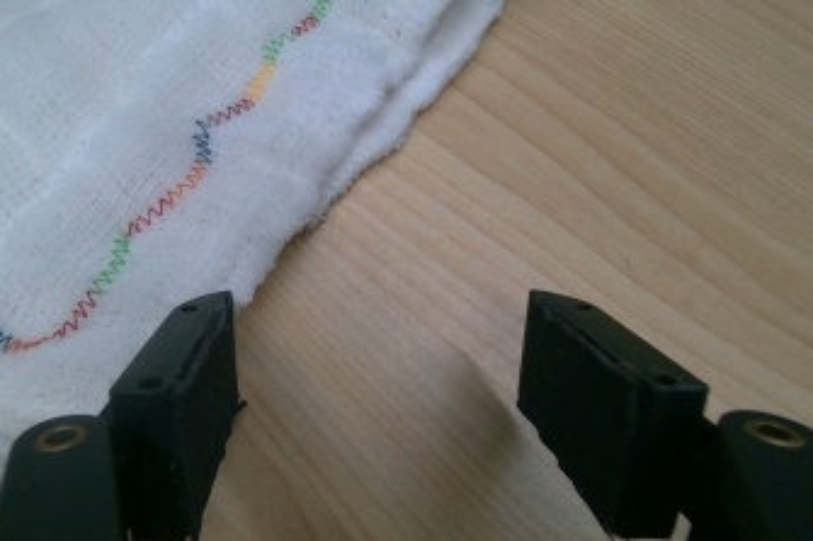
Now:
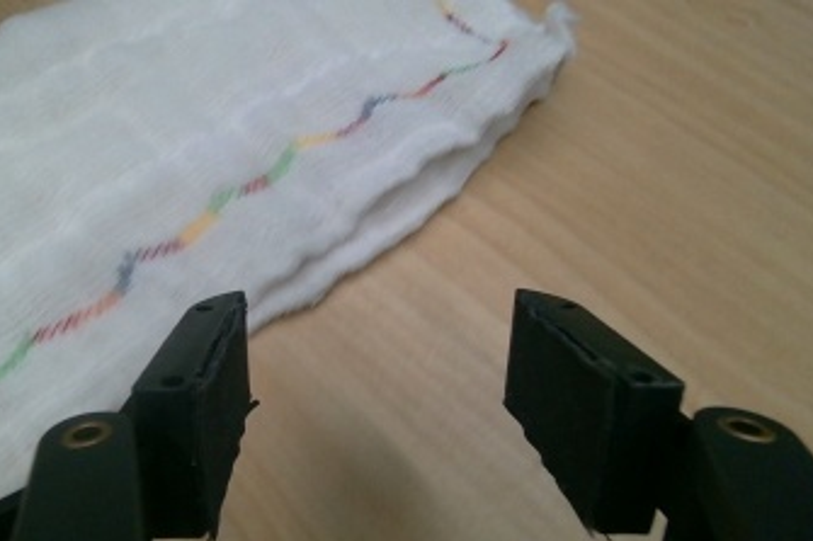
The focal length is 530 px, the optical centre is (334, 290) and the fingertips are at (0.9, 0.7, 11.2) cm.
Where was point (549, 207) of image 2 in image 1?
[538, 59]
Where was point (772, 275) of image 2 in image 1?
[782, 127]
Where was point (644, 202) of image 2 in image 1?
[641, 54]
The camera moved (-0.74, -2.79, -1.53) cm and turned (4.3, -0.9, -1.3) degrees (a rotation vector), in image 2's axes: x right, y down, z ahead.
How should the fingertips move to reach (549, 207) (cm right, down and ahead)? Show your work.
In image 1: (538, 59)
Lens distortion: small
Corrected for the turn = (538, 59) rotated by (-4.3, 0.9, 1.3) degrees = (546, 108)
Shift in y = 108 - 207 = -99 px
Pixels from centre = 108 - 290 = -182 px
Depth = (focal length * move down - pixels from centre * move ahead) / shift = (530 * (-2.79) - (-182) * (-1.53)) / (-99) = (-1478.7 - 278.46) / (-99) = -1757.16 / (-99) = 17.7 cm
Right of the camera = (x - centre x) * depth / focal length = (549 - 334) * 17.7 / 530 = 7.2 cm
Down from the camera = (y - centre y) * depth / focal length = (207 - 290) * 17.7 / 530 = -2.8 cm
Offset = (right, down, depth) - fingertips = (7.2, -2.8, 17.7) - (0.9, 0.7, 11.2) = (6.3, -3.5, 6.5) cm
Is that point where the fingertips would close? no
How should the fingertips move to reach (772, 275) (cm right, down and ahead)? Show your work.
In image 1: (782, 127)
Lens distortion: small
Corrected for the turn = (782, 127) rotated by (-4.3, 0.9, 1.3) degrees = (791, 178)
Shift in y = 178 - 275 = -97 px
Pixels from centre = 178 - 290 = -112 px
Depth = (focal length * move down - pixels from centre * move ahead) / shift = (530 * (-2.79) - (-112) * (-1.53)) / (-97) = (-1478.7 - 171.36) / (-97) = -1650.06 / (-97) = 17.0 cm
Right of the camera: about 14.3 cm
Down from the camera: about -0.5 cm
Offset = (right, down, depth) - fingertips = (14.3, -0.5, 17.0) - (0.9, 0.7, 11.2) = (13.4, -1.2, 5.8) cm
Is that point where the fingertips would close? no
